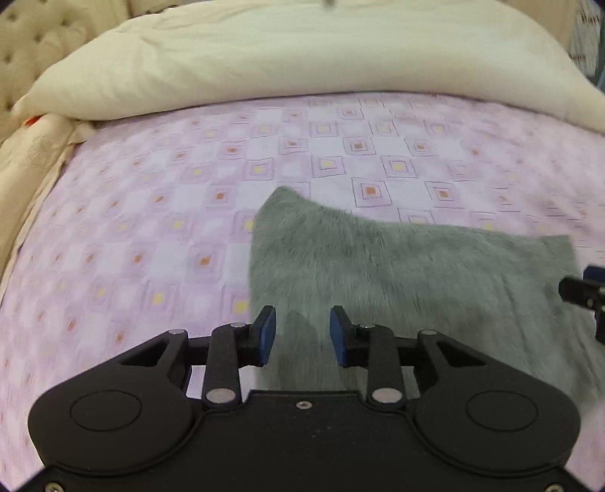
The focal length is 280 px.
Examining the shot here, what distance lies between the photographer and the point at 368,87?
42.1 cm

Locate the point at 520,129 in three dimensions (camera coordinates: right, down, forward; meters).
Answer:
(0.387, -0.209, 0.353)

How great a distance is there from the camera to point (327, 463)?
0.134ft

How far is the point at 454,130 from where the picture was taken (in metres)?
0.35

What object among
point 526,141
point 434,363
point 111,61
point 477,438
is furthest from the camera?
point 111,61

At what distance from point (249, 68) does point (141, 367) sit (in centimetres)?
49.8

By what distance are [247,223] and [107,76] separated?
56.3 cm

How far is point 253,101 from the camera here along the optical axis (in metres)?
0.43

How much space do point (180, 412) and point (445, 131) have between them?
0.43 m

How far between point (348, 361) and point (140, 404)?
0.245 ft

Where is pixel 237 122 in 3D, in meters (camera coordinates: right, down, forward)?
(-0.102, -0.191, 0.393)

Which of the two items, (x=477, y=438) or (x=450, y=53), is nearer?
(x=477, y=438)

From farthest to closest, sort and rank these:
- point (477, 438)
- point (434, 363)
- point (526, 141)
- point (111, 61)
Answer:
point (111, 61), point (526, 141), point (434, 363), point (477, 438)

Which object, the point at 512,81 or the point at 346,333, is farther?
the point at 512,81

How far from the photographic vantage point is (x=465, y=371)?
0.06 metres

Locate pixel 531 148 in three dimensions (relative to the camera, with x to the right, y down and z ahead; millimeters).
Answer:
(378, -163, 325)

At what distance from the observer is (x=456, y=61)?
0.38 meters

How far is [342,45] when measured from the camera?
39.6 cm

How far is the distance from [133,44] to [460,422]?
0.96m

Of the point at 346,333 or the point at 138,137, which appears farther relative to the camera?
the point at 138,137

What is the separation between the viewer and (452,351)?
0.08 m

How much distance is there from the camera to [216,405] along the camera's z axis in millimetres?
56

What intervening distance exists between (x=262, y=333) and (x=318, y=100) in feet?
1.33
